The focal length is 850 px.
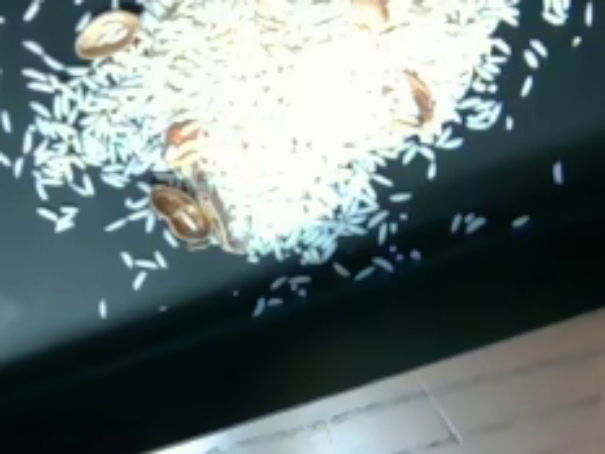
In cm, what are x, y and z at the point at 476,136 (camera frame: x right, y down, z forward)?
(4.8, -2.5, 24.8)

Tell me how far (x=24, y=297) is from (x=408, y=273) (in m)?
0.12

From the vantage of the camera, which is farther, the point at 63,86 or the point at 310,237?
the point at 310,237

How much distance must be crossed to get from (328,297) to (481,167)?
5.8 cm

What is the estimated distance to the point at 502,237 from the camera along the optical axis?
25.9 centimetres

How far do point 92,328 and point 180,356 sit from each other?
0.03m

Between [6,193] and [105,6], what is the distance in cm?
6.0

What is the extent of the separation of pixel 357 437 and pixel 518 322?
0.07 meters

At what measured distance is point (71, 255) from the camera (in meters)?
0.24

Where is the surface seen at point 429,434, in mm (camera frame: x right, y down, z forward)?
(40, 68, 281)

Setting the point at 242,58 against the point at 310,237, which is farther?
the point at 310,237

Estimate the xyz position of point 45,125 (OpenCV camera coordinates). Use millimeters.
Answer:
(-72, -28, 229)

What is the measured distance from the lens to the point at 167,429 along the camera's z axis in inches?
8.92

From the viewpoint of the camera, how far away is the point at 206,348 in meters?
0.25

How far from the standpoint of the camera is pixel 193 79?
23.0 cm

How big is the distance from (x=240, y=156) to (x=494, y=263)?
8.1cm

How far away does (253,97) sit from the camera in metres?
0.23

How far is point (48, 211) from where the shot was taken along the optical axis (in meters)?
0.24

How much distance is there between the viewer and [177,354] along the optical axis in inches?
10.00

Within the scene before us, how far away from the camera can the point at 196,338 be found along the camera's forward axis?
0.837 feet

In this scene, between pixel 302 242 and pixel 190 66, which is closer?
pixel 190 66
